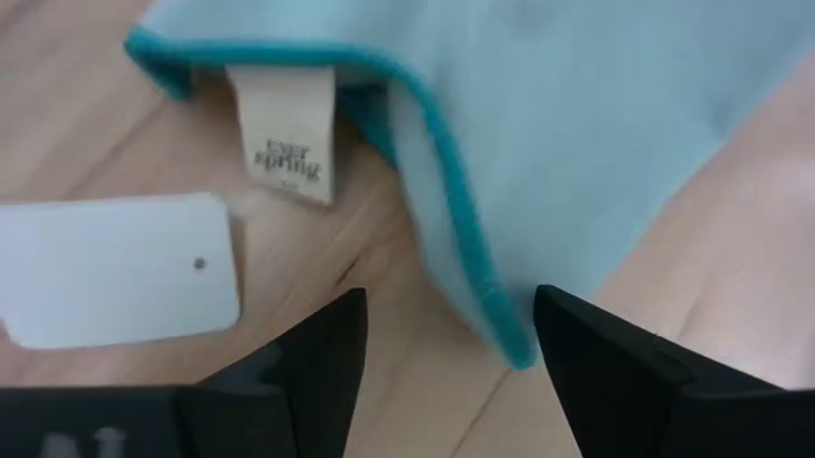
The remaining forward travel before the fingers are even with the towel at (548, 108) is 37 millimeters.
Distance from the fingertips to the white tag at (284, 94): 66 millimeters.
In the photo, the towel at (548, 108) is found to the right of the gripper.
